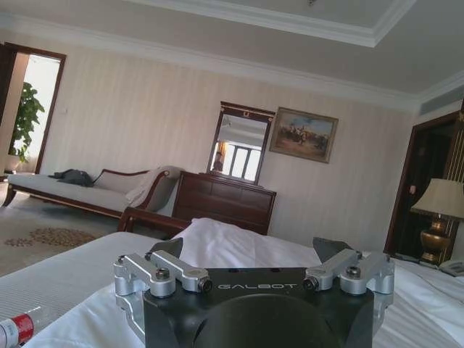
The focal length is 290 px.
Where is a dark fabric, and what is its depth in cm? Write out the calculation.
Location: (75, 177)
Edges: (54, 173), (91, 180)
Span in the image = √((91 - 54)² + (180 - 173)²) = 38 px
Actual span ≈ 45.9 cm
Depth = focal length × actual span / span in the image = 290 × 45.9 / 38 = 350.3 cm
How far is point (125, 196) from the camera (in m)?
3.357
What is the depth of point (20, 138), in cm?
456.4
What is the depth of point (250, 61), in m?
3.668
